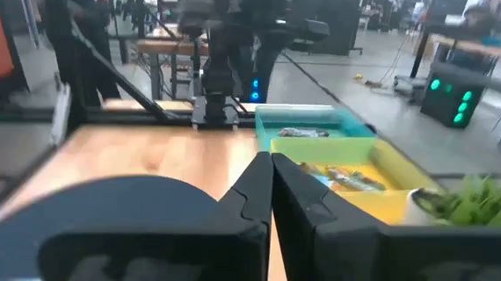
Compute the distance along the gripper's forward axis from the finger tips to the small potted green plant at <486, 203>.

178 millimeters

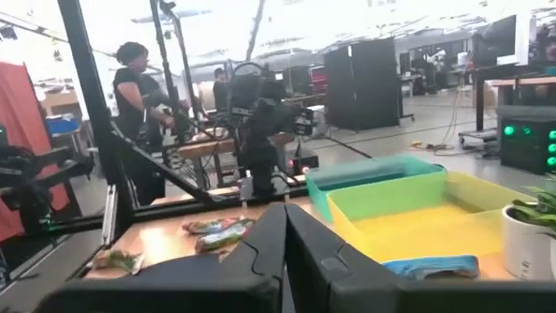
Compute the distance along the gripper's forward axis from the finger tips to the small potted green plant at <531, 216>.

200 millimeters

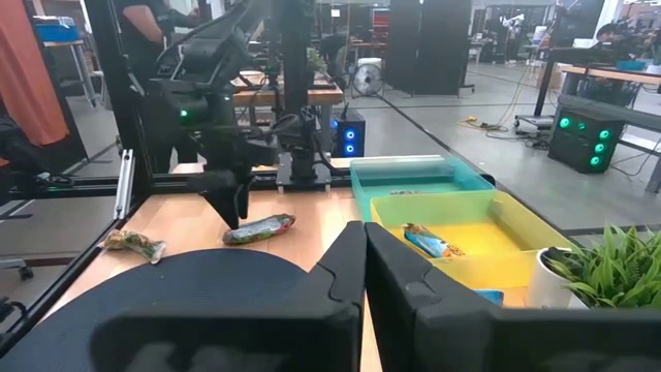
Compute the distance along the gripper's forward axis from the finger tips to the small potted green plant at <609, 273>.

174 millimeters

